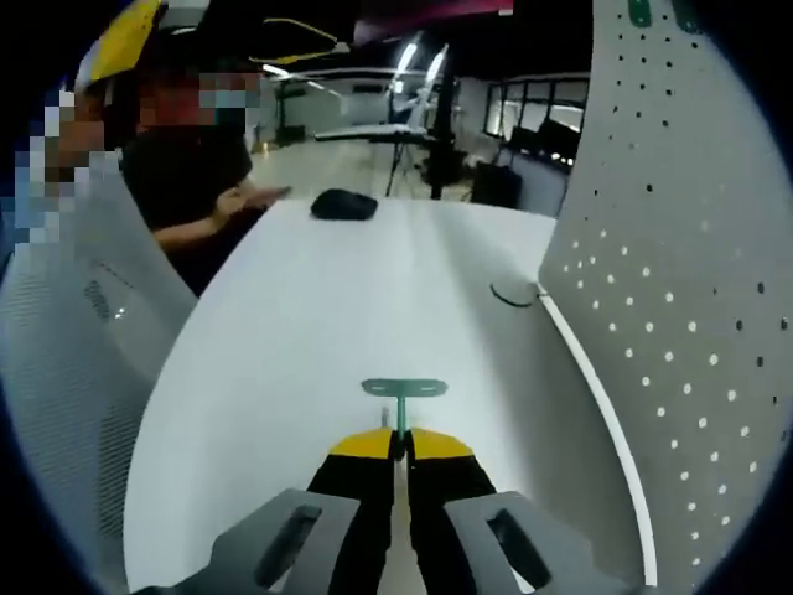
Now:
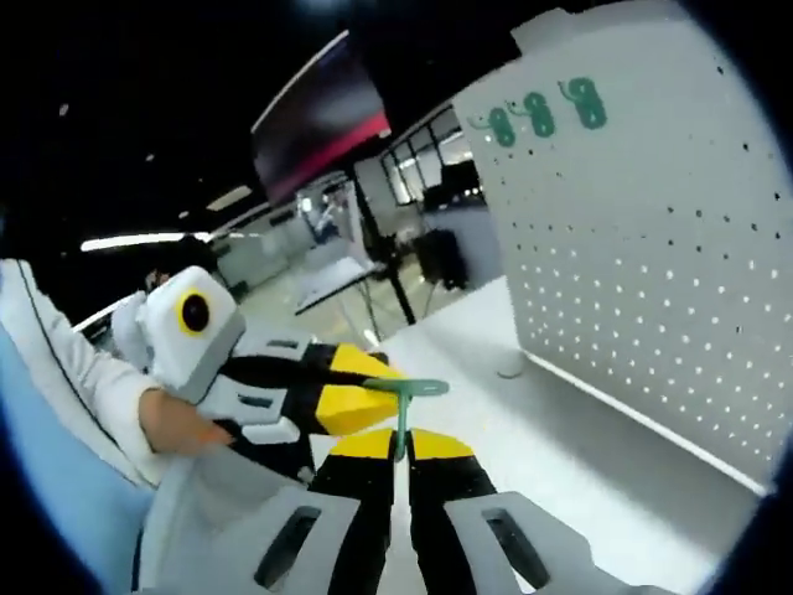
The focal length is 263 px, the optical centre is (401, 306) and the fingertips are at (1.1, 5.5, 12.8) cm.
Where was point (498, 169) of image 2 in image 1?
[622, 45]
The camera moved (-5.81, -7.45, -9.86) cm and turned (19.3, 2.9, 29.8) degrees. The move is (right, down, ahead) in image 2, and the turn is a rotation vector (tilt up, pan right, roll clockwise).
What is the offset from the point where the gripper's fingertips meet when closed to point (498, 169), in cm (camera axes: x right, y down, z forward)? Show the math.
In image 1: (622, 45)
Lens distortion: too large to triangulate
Estimated depth ≈ 24.3 cm
Right of the camera ≈ 10.6 cm
Down from the camera ≈ -14.9 cm
Offset = (right, down, depth) - fingertips = (10.6, -14.9, 24.3) - (1.1, 5.5, 12.8) = (9.5, -20.4, 11.5) cm
Would closing now pinch that exact spot? no
